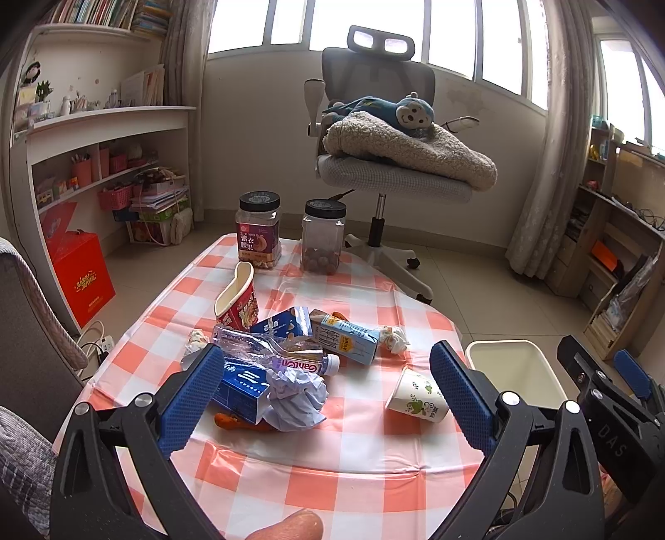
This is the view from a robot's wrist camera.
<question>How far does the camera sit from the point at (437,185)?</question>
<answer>Around 61.9 centimeters</answer>
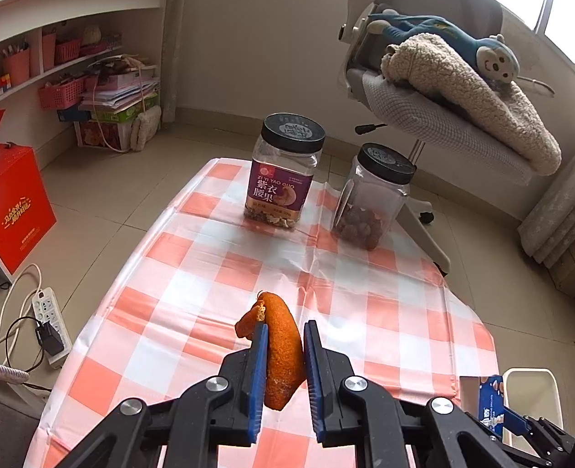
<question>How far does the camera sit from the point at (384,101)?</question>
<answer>Around 46.3 centimeters</answer>
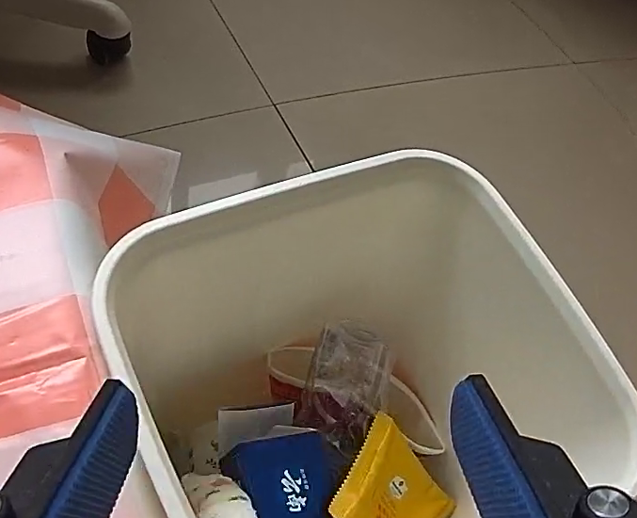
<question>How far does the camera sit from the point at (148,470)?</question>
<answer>Around 20.9 centimeters</answer>
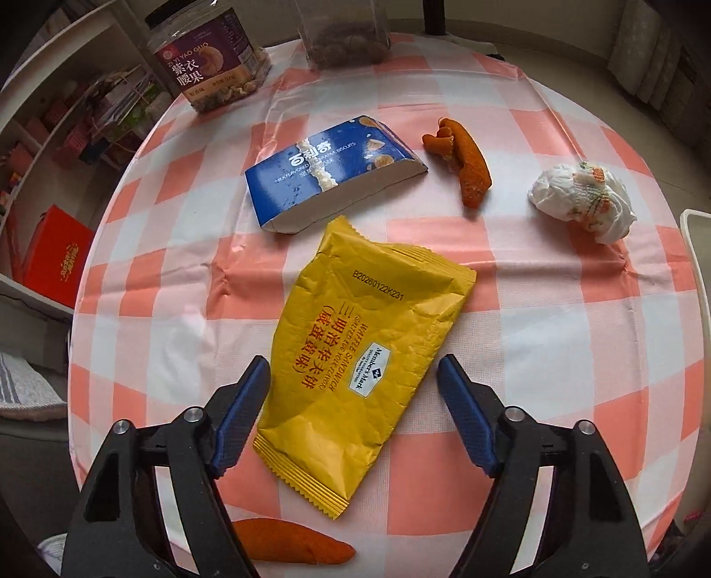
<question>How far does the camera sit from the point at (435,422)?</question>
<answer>Around 11.1 centimeters</answer>
